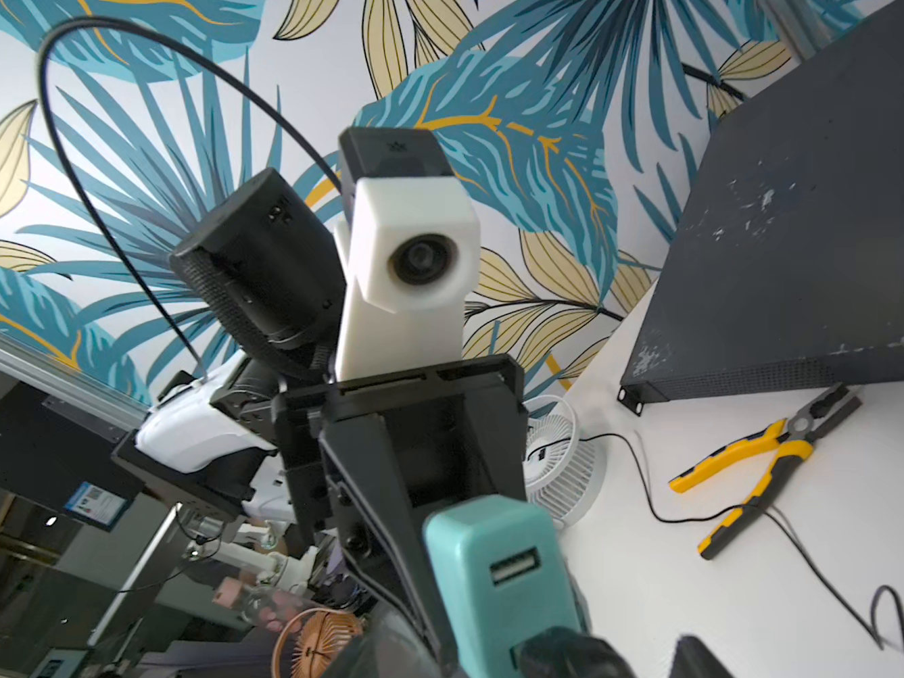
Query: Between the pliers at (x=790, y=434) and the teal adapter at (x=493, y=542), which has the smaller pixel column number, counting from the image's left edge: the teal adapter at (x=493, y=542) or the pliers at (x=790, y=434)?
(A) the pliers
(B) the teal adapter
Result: B
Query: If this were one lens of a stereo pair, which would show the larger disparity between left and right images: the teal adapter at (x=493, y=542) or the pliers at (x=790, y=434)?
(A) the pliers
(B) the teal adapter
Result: B
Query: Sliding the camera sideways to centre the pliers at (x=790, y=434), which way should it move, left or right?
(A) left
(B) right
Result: B
